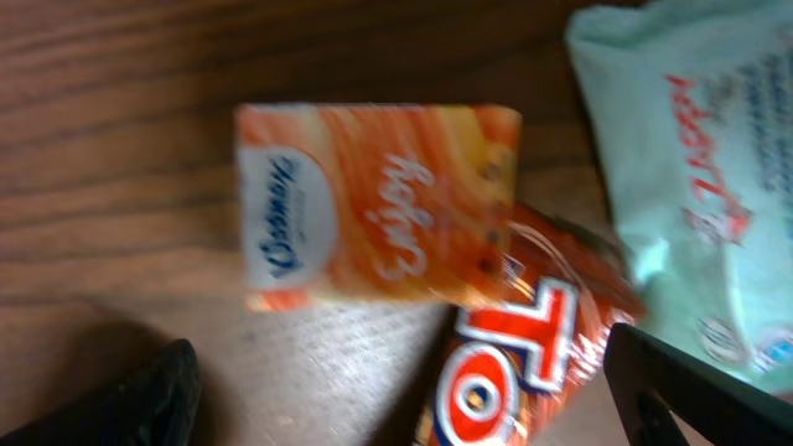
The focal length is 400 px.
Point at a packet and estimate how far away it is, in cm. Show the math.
Position in the image: (527, 351)
Opposite edges: (459, 316), (585, 383)
Apparent size = sqrt((585 - 459)**2 + (383 - 316)**2) = 143 px
True size ~ 4.2 cm
Depth = focal length * true size / apparent size = 400 * 4.2 / 143 = 11.7 cm
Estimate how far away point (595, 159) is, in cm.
13.5
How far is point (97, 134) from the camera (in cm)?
12.7
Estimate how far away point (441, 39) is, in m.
0.126
